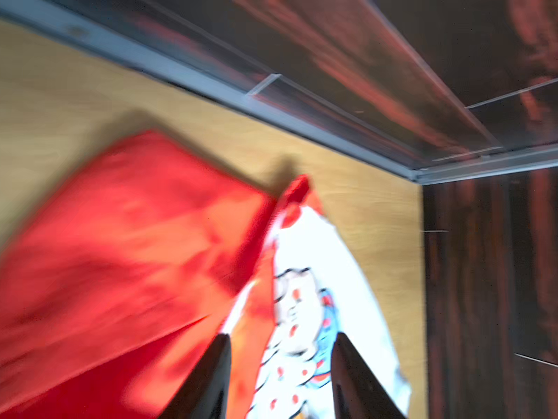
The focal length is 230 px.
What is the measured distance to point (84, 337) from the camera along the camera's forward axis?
0.148m

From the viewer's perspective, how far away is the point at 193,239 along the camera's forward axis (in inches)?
7.90

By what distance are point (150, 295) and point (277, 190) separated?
7.05 inches

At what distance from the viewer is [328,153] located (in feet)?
1.196

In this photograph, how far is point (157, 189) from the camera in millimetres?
191

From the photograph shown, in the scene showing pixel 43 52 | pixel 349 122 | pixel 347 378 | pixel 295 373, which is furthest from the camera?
pixel 349 122

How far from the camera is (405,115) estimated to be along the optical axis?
0.334m

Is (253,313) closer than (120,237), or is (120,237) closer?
(120,237)

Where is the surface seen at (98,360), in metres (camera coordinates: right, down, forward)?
(-0.115, 0.090, 0.148)

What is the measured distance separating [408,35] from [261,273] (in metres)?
0.243

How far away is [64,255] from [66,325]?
0.041 metres

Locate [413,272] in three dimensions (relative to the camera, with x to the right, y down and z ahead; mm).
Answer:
(296, 131, 516)

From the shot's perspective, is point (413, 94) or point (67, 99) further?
point (413, 94)

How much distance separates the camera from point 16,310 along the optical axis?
13.9cm

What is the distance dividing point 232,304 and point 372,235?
0.306 meters

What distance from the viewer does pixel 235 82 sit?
0.274 metres

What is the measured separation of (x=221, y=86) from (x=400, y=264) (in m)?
0.447

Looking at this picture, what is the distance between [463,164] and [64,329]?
2.245ft

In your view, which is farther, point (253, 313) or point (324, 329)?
point (324, 329)

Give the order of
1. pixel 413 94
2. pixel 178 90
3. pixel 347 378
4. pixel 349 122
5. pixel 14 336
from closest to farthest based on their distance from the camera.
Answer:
1. pixel 347 378
2. pixel 14 336
3. pixel 178 90
4. pixel 413 94
5. pixel 349 122

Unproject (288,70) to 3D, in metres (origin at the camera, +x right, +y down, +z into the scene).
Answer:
(0.011, -0.138, 0.252)

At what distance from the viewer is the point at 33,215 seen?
0.535 ft

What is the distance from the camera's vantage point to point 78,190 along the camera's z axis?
0.165 metres
